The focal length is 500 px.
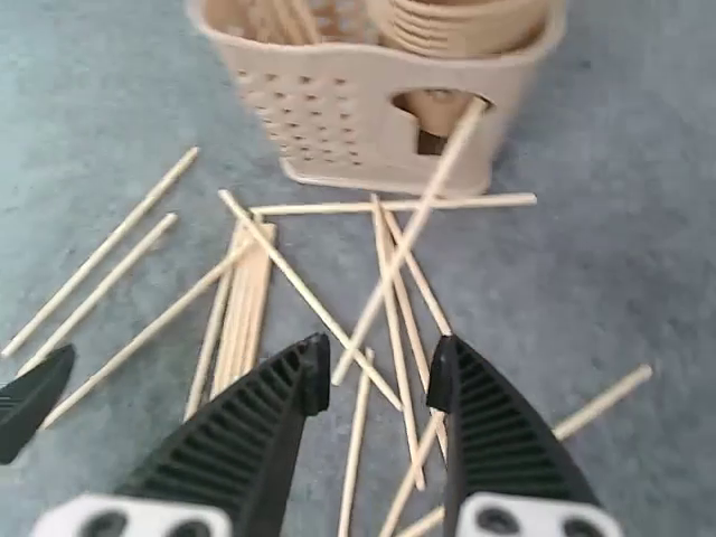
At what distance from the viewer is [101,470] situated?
1.065 ft

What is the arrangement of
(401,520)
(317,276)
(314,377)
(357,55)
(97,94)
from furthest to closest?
(97,94), (317,276), (401,520), (357,55), (314,377)

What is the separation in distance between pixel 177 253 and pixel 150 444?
0.127 meters

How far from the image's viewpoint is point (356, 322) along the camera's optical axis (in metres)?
0.331

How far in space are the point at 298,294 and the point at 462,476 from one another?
26.2cm

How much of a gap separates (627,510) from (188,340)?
0.290 metres

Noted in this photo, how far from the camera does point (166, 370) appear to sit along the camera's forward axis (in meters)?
0.335

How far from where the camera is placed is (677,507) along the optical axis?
29.2cm

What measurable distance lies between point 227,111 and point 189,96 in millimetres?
33

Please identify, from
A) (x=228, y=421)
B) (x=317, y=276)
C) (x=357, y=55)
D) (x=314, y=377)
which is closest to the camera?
(x=228, y=421)

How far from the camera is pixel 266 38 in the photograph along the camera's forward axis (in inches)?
10.04

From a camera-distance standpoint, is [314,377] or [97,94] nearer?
[314,377]

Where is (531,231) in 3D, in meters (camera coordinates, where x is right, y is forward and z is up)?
(0.108, 0.336, 0.025)

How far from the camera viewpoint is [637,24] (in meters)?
0.365

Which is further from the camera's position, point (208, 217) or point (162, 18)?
point (162, 18)

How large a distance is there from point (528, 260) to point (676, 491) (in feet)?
0.523

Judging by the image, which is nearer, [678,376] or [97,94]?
[678,376]

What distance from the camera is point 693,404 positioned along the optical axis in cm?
30.3

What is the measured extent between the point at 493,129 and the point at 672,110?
171mm

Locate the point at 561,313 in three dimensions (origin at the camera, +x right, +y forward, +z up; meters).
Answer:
(0.122, 0.322, -0.028)

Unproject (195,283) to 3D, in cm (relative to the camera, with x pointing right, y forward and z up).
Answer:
(-12.0, 34.7, -1.0)

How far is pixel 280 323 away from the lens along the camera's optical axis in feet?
1.101

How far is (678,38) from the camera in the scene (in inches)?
14.15
